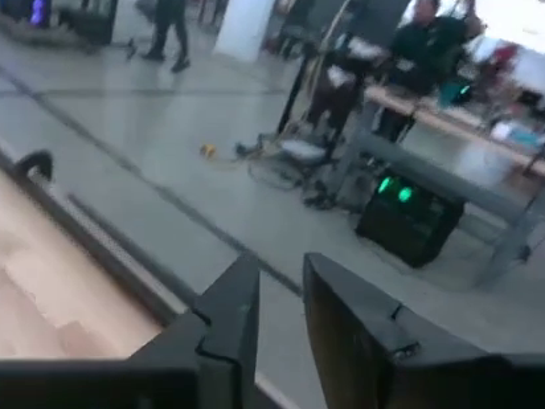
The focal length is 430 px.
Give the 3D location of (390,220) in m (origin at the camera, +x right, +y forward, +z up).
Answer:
(0.739, 2.777, -0.099)

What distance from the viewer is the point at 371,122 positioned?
3.093 metres

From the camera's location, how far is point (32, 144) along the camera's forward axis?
94.92 inches

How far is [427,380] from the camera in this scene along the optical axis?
0.050 meters

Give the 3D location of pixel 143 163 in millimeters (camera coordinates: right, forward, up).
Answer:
(-834, 2713, 264)

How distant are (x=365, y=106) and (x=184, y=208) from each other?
58.47 inches

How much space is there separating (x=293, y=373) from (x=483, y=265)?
79.32 inches

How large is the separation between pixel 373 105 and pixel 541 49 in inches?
81.87

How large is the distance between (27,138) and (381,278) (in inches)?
88.12

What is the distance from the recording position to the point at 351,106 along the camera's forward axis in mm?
3376

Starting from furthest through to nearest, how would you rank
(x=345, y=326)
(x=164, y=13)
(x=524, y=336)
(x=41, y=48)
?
(x=164, y=13), (x=41, y=48), (x=524, y=336), (x=345, y=326)

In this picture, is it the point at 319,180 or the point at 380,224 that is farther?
the point at 319,180

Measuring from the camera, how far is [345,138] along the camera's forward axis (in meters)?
3.529

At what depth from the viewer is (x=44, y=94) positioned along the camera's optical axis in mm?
3081

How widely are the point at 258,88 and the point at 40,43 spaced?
8.078 feet

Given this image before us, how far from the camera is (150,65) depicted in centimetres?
480.8

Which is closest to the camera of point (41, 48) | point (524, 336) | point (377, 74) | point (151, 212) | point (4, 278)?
point (4, 278)

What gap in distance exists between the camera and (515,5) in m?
3.868

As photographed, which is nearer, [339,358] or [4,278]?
[339,358]

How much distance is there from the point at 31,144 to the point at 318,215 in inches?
72.99

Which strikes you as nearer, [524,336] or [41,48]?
[524,336]

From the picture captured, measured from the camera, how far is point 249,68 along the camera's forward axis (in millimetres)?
5842

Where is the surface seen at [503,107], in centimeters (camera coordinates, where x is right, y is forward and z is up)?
(144.7, 279.9, 61.0)
